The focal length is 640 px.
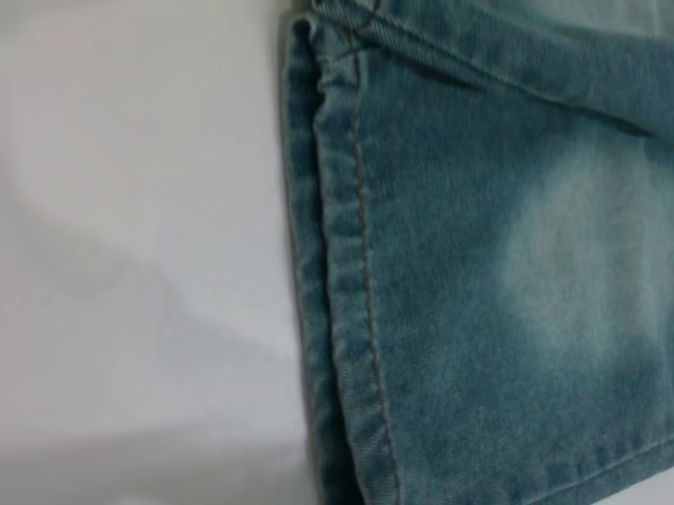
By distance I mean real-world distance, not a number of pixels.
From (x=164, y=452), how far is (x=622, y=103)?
0.698 feet

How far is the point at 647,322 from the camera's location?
12.23 inches

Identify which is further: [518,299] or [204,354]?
[518,299]

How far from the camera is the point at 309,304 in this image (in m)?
0.19

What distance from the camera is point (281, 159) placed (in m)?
0.19

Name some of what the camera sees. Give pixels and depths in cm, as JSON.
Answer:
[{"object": "bare white worktop", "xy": [136, 243], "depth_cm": 16.1}, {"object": "stitched hem", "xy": [348, 295], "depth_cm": 19.7}]

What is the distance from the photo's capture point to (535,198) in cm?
25.6

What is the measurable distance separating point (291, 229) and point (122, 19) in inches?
2.79

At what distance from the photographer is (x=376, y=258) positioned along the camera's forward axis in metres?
0.20

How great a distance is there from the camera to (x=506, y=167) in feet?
0.80

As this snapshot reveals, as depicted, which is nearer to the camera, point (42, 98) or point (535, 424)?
point (42, 98)

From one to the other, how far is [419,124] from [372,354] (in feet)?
0.26

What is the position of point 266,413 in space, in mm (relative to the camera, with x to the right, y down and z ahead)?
(-18, 45, 183)

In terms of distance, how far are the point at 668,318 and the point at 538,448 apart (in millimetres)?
121

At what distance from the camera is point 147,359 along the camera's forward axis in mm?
162

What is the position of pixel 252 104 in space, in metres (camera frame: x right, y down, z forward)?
(-0.022, -0.043, 0.182)

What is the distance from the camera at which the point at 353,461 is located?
0.20 meters
